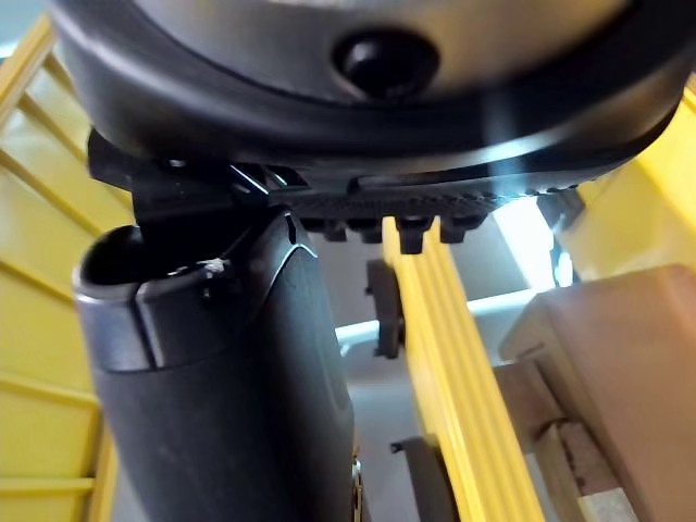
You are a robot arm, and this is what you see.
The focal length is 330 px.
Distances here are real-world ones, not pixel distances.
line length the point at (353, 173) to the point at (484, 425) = 262 mm
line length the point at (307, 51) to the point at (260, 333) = 47 mm
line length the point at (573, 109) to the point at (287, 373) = 69 mm
